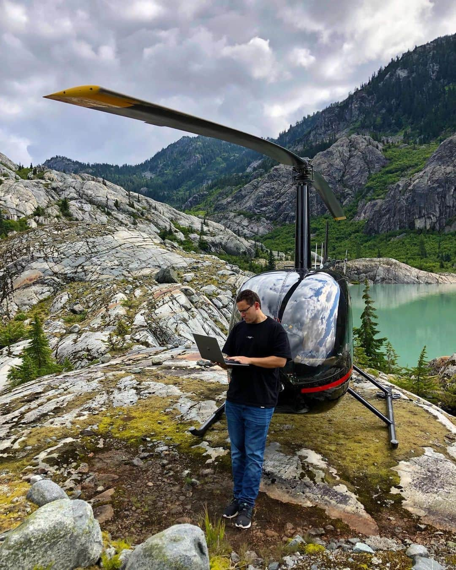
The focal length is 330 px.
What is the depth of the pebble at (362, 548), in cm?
277.9
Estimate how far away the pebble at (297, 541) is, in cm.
285.5
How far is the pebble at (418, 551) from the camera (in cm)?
272.7
